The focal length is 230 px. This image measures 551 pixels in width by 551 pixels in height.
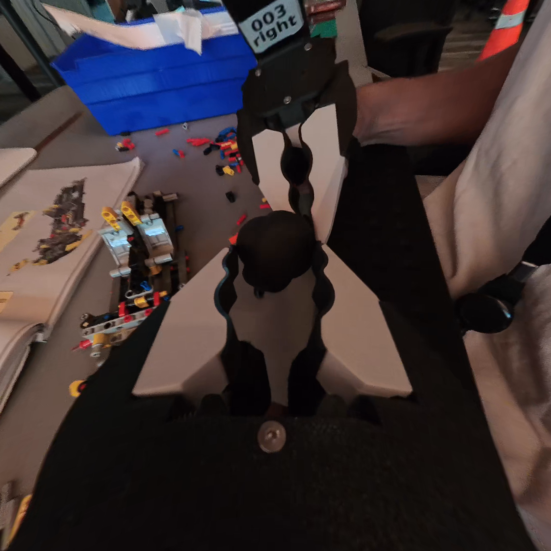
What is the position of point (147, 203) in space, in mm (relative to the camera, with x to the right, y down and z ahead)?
(-134, -76, 242)

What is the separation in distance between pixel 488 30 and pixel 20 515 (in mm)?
4259

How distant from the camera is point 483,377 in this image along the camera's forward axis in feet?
0.549

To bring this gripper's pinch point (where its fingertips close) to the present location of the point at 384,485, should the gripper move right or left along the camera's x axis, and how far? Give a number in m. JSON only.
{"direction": "right", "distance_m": 0.020}

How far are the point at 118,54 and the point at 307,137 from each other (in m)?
0.357

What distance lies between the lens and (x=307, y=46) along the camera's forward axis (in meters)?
0.170

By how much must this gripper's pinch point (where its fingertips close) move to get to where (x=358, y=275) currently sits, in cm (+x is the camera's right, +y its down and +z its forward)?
(7.0, 1.4, 4.1)

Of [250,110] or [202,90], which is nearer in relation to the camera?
[250,110]

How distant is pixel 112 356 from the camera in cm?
7.1

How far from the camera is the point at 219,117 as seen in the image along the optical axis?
0.417m

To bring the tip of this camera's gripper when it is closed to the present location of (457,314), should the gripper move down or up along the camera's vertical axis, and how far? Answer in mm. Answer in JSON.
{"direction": "down", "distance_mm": 44}

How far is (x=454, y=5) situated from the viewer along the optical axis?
2.374ft

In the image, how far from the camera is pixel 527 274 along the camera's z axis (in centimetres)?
14.5

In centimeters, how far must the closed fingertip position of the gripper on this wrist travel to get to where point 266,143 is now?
8.7

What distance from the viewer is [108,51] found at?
45.6cm

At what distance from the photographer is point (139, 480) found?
43 millimetres

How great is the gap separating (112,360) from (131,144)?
0.435m

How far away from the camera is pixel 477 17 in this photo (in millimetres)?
2654

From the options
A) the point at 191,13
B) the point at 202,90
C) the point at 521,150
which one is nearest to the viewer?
the point at 521,150

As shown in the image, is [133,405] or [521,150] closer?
[133,405]

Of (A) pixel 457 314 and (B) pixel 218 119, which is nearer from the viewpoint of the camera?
(A) pixel 457 314

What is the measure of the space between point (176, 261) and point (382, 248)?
19.7 cm

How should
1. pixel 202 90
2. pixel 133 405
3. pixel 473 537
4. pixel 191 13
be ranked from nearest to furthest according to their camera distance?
pixel 473 537
pixel 133 405
pixel 191 13
pixel 202 90

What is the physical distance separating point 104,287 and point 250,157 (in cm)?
19.4

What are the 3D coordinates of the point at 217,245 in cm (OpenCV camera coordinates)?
(-6.3, -3.3, 25.2)

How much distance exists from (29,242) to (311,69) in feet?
1.167

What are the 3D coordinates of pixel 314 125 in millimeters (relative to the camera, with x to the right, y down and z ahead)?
(27, -105, 161)
